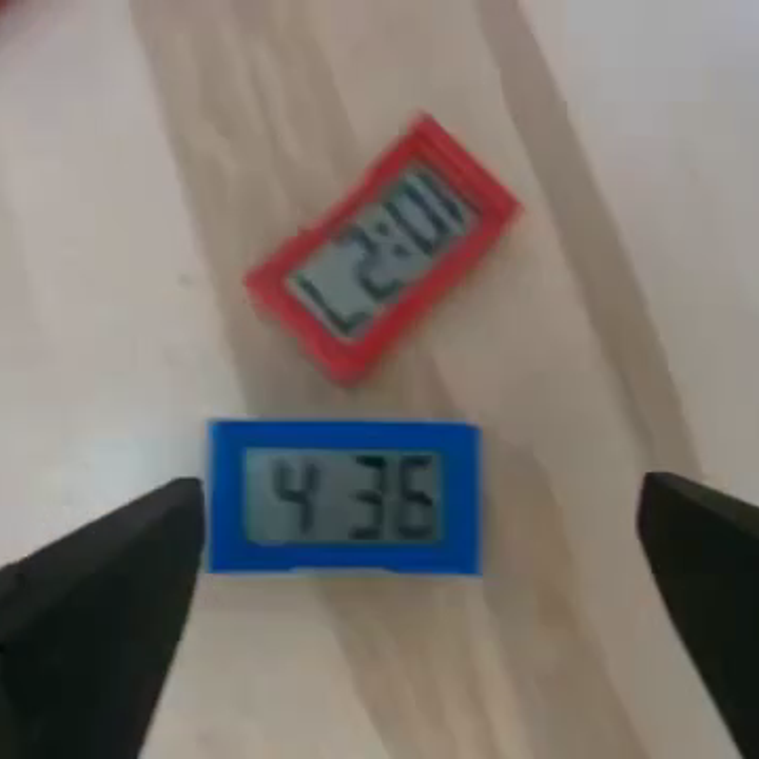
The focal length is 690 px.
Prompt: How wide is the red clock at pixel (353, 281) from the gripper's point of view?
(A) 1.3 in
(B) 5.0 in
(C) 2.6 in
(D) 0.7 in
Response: A

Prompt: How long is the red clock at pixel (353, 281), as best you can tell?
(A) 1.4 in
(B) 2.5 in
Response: B

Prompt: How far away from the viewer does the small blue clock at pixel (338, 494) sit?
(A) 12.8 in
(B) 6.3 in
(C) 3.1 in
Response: B

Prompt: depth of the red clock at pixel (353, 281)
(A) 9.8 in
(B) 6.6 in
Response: B

